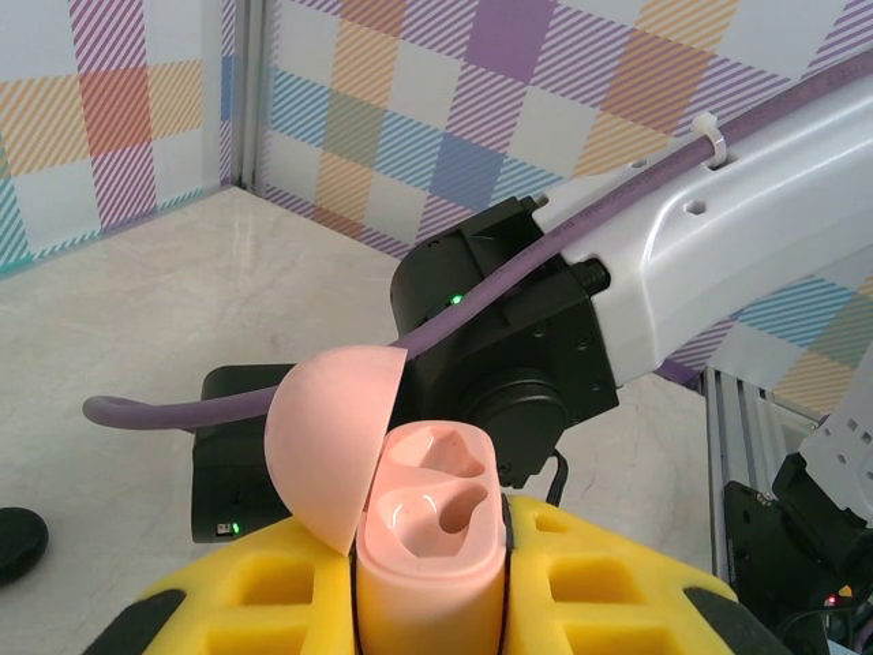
Prompt: To shift a digital zoom from framing the lid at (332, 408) to framing the black puck, which horizontal direction must the view pan in the image, right or left?
Response: Left

Prompt: Reading the picture as a north-up map, is the black puck further north than the lid?
Response: No

Prompt: If you scatter-plot the objects' pixel coordinates on matplotlib's default y-up axes without inverting them, which of the black puck or the lid is plotted higher?
Response: The black puck

Prompt: Would a leftward swipe starting at the black puck, as seen by the camera, head toward the lid?
Response: No

